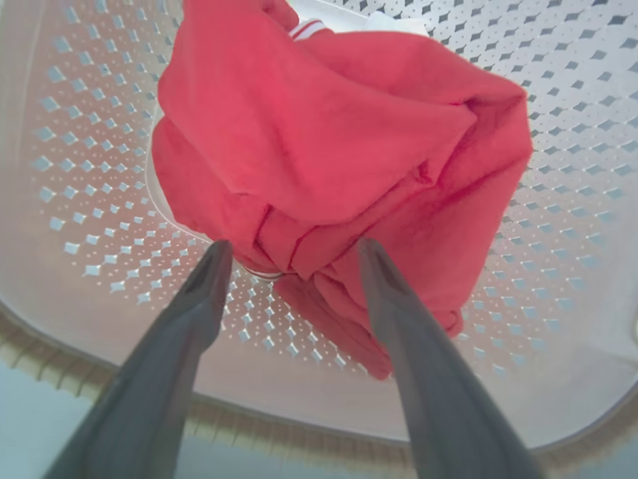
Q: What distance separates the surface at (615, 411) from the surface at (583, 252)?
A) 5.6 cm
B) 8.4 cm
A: B)
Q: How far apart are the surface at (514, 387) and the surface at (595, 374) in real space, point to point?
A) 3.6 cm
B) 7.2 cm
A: A)
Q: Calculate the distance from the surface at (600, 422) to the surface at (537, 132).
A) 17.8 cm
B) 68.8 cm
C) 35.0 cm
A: A)
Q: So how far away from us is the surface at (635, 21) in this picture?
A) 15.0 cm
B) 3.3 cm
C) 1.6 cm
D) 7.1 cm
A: A)
